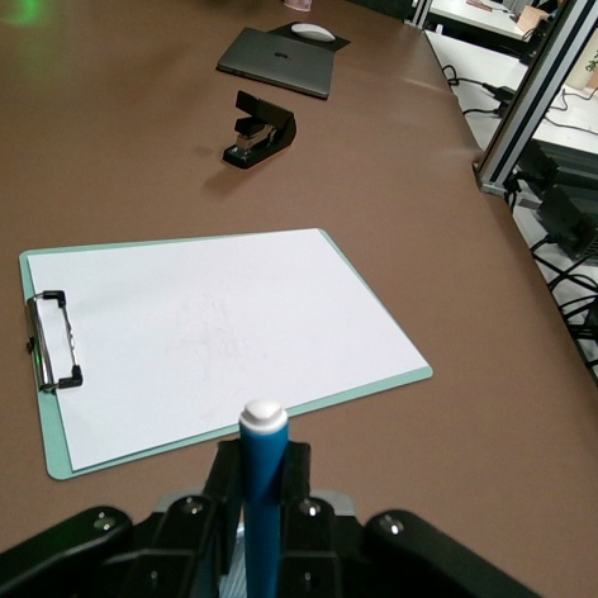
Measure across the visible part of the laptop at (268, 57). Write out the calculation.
Real size ≈ 21.1 cm
Edge pixels: (228, 47), (331, 75)
Apparent size = sqrt((331 - 228)^2 + (75 - 47)^2) = 107 px
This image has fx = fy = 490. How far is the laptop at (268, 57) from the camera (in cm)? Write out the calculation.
Distance = focal length * real size / apparent size = 490 * 21.1 / 107 = 96.6 cm
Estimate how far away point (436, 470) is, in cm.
36.2
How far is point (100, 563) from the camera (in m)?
0.102
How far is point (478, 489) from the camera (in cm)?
35.7
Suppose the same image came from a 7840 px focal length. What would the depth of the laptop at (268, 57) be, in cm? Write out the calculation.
Distance = focal length * real size / apparent size = 7840 * 21.1 / 107 = 1546.0 cm
